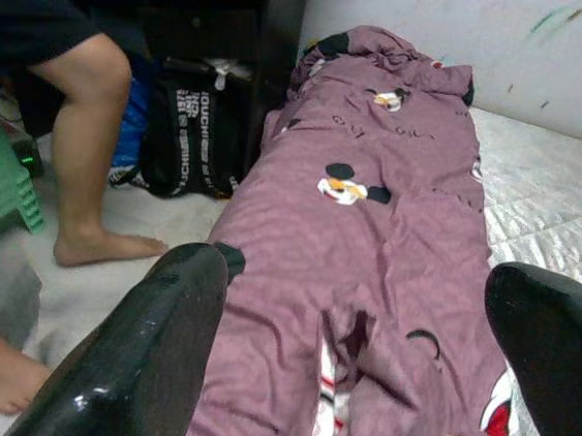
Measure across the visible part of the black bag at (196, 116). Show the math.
Real size ≈ 37.0 cm
Opposite edges: (188, 191), (202, 63)
Size in the image = sqrt((202 - 188)^2 + (191 - 63)^2) = 129 px
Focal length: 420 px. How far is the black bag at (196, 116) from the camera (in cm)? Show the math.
Depth = focal length * real size / size in the image = 420 * 37.0 / 129 = 120.5 cm
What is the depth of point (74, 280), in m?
0.979
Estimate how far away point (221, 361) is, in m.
0.408
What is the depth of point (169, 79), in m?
1.108
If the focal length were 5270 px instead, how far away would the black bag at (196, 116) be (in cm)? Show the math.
Depth = focal length * real size / size in the image = 5270 * 37.0 / 129 = 1511.6 cm
